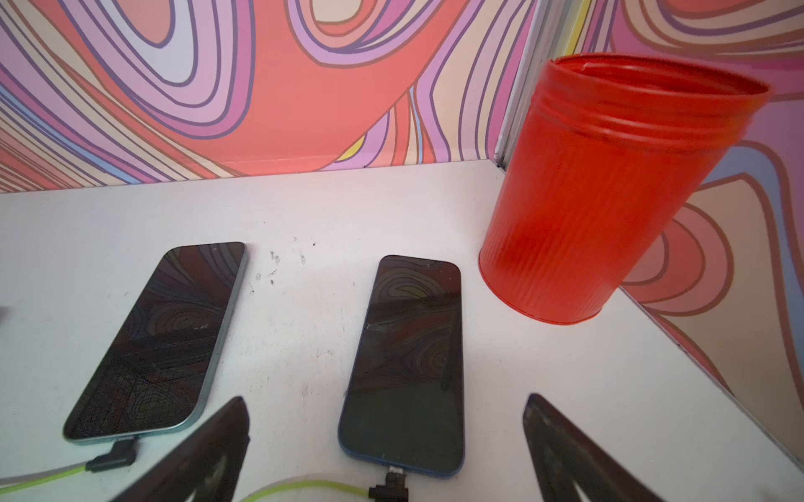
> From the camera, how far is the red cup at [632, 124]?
13.6 centimeters
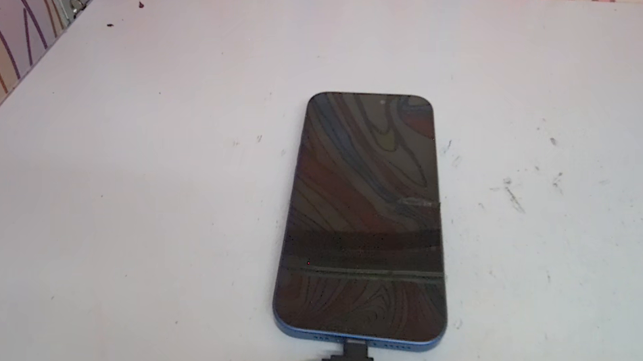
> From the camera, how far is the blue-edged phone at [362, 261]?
19.7 centimeters
